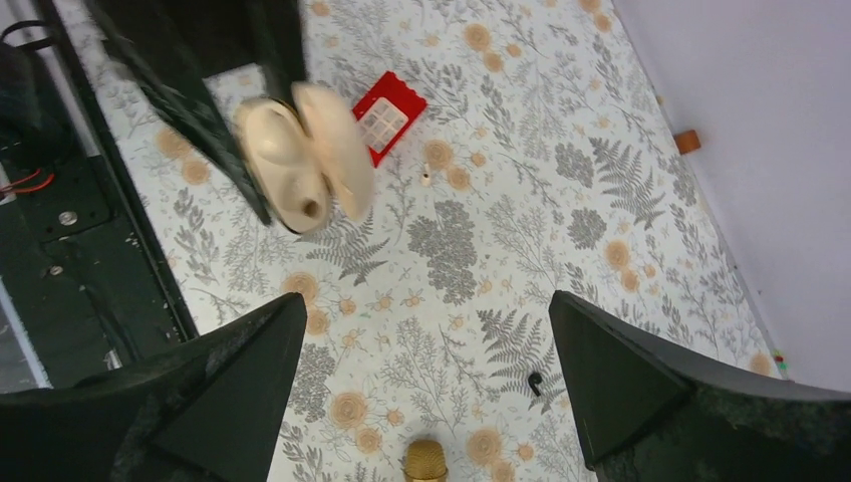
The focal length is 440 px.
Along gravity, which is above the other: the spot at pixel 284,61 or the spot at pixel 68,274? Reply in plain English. Of the spot at pixel 284,61 and the spot at pixel 68,274, the spot at pixel 284,61 is higher.
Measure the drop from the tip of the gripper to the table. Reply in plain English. The fingertips are 37.2 cm off the table.
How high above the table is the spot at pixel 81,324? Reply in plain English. The spot at pixel 81,324 is 0.0 cm above the table.
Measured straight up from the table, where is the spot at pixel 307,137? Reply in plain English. Relative to the table, the height of the spot at pixel 307,137 is 35.7 cm.
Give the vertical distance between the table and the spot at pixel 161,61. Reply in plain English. Measured up from the table, the spot at pixel 161,61 is at 36.3 cm.
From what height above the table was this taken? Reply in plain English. The lens's height over the table is 51.8 cm.
